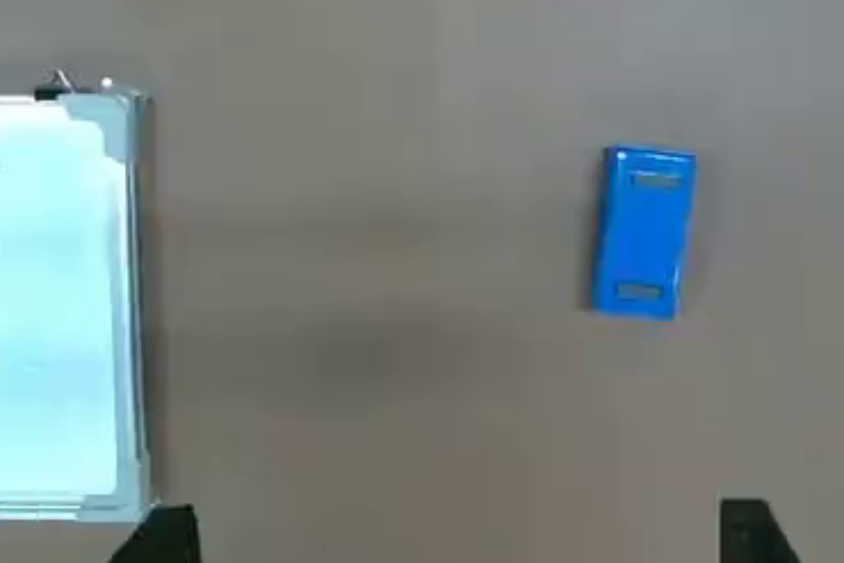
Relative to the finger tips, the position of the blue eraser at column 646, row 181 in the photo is higher.
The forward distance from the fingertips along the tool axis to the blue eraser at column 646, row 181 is 41.0 centimetres.
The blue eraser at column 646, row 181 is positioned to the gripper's right.
